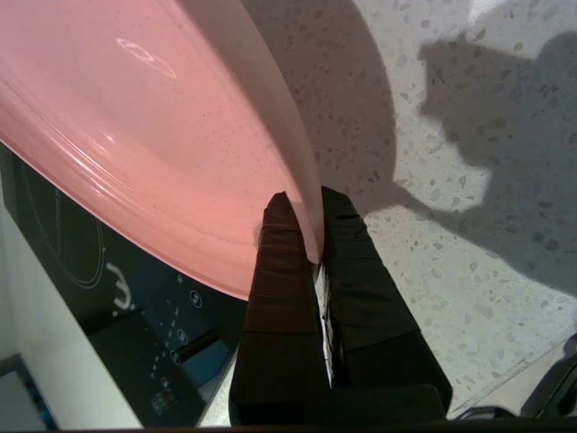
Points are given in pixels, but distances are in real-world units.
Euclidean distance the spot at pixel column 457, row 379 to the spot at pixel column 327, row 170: 9.8 centimeters.
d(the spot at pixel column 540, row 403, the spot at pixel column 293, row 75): 15.4 centimeters.
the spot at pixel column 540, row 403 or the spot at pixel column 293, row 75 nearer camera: The spot at pixel column 540, row 403.
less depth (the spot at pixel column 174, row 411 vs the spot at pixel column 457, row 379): The spot at pixel column 457, row 379.
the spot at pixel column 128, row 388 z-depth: 38.9 centimeters.
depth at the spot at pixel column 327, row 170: 17.0 centimeters.
